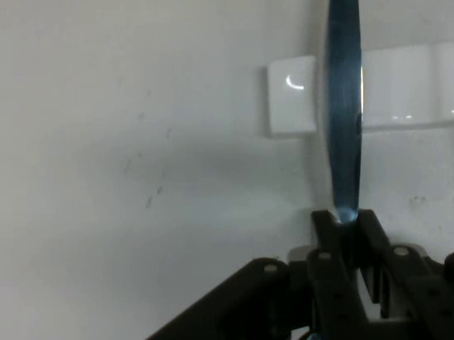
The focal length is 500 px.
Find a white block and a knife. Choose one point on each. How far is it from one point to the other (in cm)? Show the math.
White block: pixel (409, 99), depth ≈ 19.1 cm
Knife: pixel (343, 107), depth ≈ 17.9 cm
Offset across the image ≈ 2.7 cm
Depth offset = 19.1 - 17.9 = 1.2 cm
Distance = √(offset across the image² + depth offset²) = √(2.7² + 1.2²) = 3.0 cm
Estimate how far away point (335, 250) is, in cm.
15.4
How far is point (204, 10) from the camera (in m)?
0.226
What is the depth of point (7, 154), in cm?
24.4
